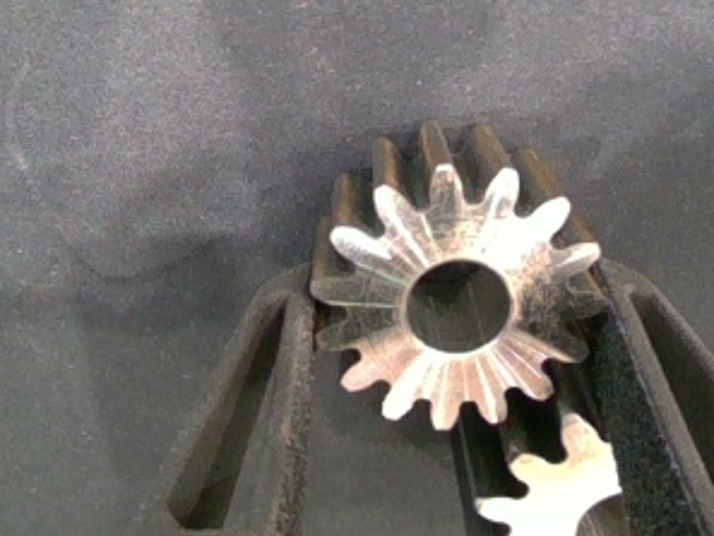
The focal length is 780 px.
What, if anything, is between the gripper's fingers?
A metal toothed gear is between the fingers, and it appears to be gripped.
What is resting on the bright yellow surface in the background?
The surface is dark grey, not yellow.
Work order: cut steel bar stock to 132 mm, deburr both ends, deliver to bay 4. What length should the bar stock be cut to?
132 mm
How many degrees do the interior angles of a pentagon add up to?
540 degrees
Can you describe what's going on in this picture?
A shiny metal gear with a round hole through its middle sits between two dark gripper fingers. Part of another metal gear shows at the lower right. Behind them is a plain, dark grey surface.
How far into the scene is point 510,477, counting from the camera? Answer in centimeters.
Around 11.8 cm
